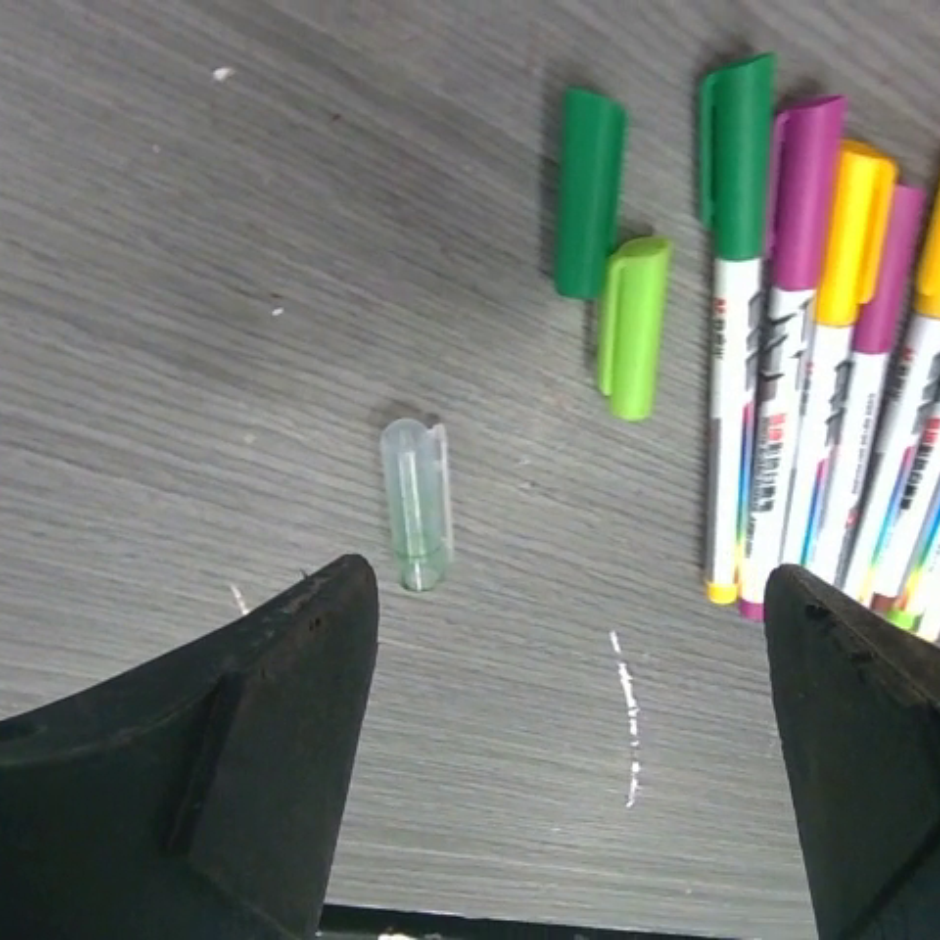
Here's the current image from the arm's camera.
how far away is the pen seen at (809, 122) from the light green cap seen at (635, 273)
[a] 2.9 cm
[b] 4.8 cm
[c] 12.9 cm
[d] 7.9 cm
b
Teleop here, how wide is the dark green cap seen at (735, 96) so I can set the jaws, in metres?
0.014 m
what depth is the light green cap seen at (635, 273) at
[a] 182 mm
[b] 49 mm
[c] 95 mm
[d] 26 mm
a
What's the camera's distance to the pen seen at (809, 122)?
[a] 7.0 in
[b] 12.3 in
a
